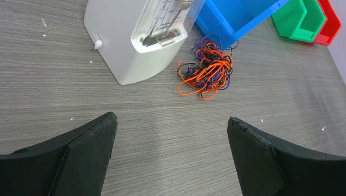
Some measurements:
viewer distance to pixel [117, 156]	21 cm
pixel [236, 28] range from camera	40 cm
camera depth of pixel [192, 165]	25 cm
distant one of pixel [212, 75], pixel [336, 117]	pixel [336, 117]
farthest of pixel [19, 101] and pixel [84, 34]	pixel [84, 34]
